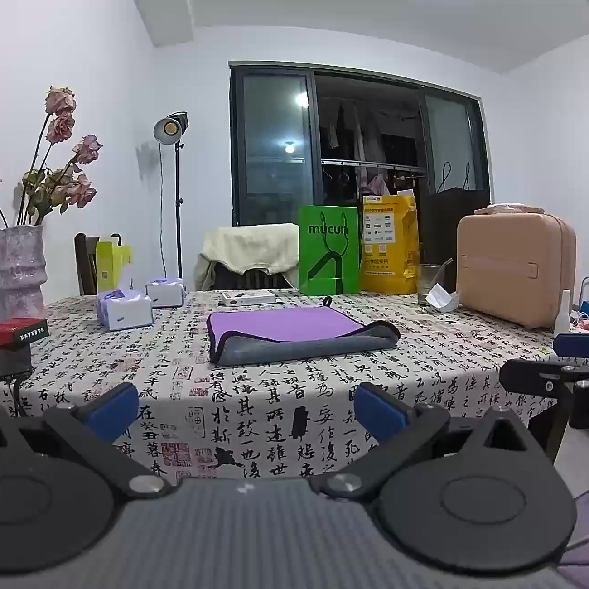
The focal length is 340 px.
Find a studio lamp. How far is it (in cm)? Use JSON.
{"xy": [172, 127], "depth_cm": 188.6}
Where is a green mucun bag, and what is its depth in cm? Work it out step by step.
Position in the image: (328, 249)
Edge pixels: (299, 250), (359, 250)
Size in pixels = 359 - 299 = 60 px
Actual size ~ 18.5 cm
Depth = focal length * actual size / size in pixels = 340 * 18.5 / 60 = 104.8 cm
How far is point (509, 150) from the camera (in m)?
2.311
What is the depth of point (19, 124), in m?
0.707
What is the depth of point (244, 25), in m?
2.057
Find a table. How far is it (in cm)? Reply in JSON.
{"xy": [453, 362], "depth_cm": 41.5}
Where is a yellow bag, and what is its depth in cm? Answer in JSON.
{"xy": [389, 244], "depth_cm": 96.0}
